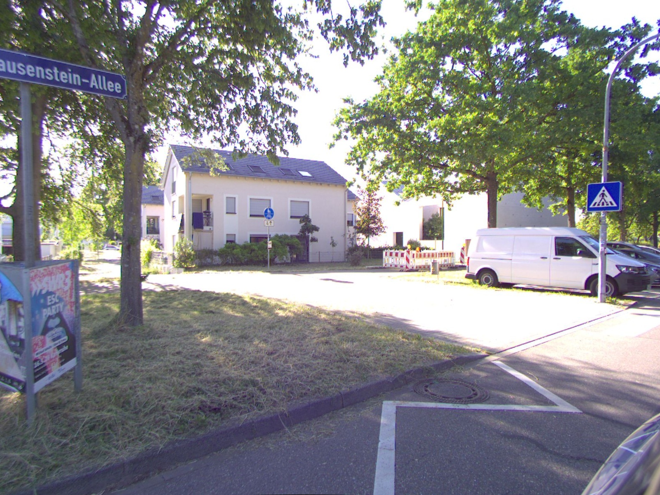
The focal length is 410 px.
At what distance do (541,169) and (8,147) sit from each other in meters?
25.5

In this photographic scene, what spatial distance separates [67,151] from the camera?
18.6 meters

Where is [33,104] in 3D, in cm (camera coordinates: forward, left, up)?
(284, 216, 100)

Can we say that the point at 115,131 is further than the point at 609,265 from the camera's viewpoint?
No

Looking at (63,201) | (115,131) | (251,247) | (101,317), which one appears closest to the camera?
(115,131)

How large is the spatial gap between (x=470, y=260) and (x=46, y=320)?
1329cm

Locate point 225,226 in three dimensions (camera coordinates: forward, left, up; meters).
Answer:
(31.85, 8.26, 1.62)

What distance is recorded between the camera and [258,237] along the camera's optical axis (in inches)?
1319

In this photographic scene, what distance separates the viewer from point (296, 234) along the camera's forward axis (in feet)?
105

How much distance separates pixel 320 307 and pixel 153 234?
50.3m

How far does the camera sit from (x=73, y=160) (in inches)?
754

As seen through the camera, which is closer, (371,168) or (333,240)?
(371,168)

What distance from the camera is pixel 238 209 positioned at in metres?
32.4

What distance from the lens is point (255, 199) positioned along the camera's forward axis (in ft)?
109

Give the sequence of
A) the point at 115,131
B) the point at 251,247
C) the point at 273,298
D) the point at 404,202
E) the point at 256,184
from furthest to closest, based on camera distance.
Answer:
the point at 404,202
the point at 256,184
the point at 251,247
the point at 273,298
the point at 115,131

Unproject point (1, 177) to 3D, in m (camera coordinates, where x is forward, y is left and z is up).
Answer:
(15.13, 12.82, 2.62)

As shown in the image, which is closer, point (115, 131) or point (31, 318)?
point (115, 131)

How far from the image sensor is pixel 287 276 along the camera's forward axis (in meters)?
17.3

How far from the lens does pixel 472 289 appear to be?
13.3m

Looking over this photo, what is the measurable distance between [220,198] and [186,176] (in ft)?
9.81

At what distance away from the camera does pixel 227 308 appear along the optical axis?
8.27m

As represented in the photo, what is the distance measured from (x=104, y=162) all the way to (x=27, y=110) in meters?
17.0

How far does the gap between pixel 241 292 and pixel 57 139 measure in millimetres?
13035
